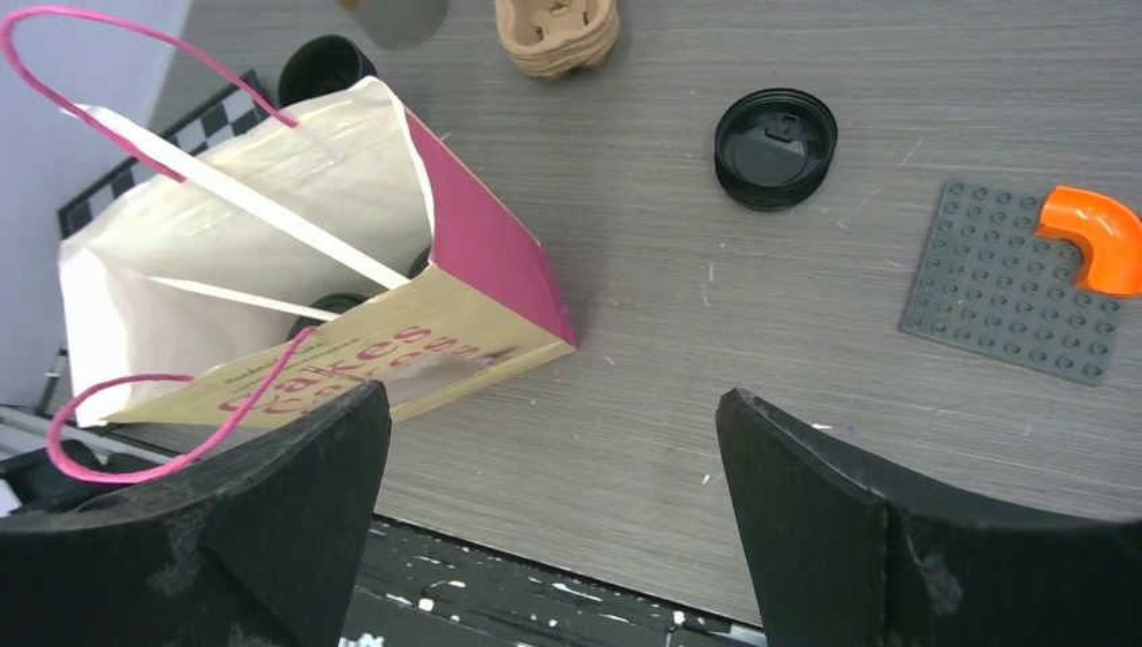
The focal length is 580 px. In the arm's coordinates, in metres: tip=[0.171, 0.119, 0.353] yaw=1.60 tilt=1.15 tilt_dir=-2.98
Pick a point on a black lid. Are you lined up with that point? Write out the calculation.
Black lid: at (775, 135)
Going straight down, the gripper lands at: (681, 458)
Gap right in the picture ≈ 0.093 m
Gap up in the picture ≈ 0.251 m
Picture right, in the arm's axes = (cos(yaw), sin(yaw)) = (cos(1.60), sin(1.60)) = (-0.029, 1.000)
Picture up, in the arm's axes = (-sin(yaw), cos(yaw)) = (-1.000, -0.029)
Move = gap right × picture right + gap up × picture up = 0.093 × (-0.029, 1.000) + 0.251 × (-1.000, -0.029) = (-0.254, 0.086) m
Goal = tip + move = (0.171, 0.119) + (-0.254, 0.086) = (-0.083, 0.205) m
Distance to move = √((-0.254)² + 0.086²) = 0.268 m
Lined up (within 0.02 m)? 0.268 ≥ 0.02, so no
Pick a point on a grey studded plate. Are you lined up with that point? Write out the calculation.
Grey studded plate: at (997, 302)
Going straight down, the gripper lands at: (681, 458)
Gap right in the picture ≈ 0.237 m
Gap up in the picture ≈ 0.107 m
Picture right, in the arm's axes = (cos(yaw), sin(yaw)) = (cos(1.60), sin(1.60)) = (-0.029, 1.000)
Picture up, in the arm's axes = (-sin(yaw), cos(yaw)) = (-1.000, -0.029)
Move = gap right × picture right + gap up × picture up = 0.237 × (-0.029, 1.000) + 0.107 × (-1.000, -0.029) = (-0.114, 0.234) m
Goal = tip + move = (0.171, 0.119) + (-0.114, 0.234) = (0.057, 0.353) m
Distance to move = √((-0.114)² + 0.234²) = 0.260 m
Lined up (within 0.02 m)? 0.260 ≥ 0.02, so no
